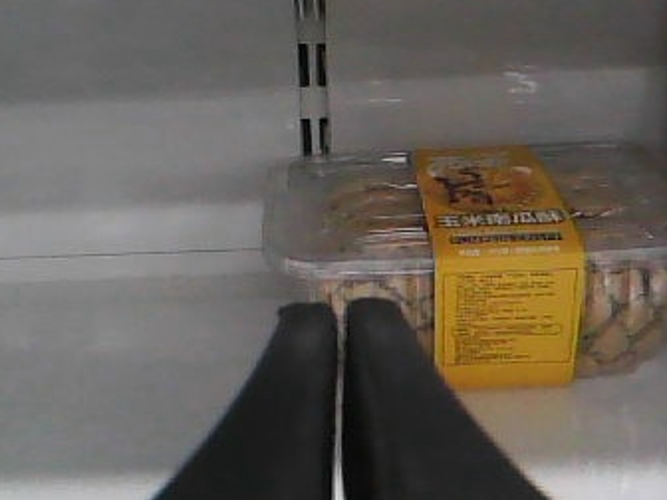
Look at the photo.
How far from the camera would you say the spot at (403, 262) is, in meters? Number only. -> 0.479
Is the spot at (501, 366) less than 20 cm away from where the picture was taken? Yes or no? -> No.
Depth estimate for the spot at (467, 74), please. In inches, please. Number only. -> 23.6
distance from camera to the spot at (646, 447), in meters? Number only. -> 0.479
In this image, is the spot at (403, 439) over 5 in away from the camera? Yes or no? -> No.
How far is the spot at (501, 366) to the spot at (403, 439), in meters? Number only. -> 0.435
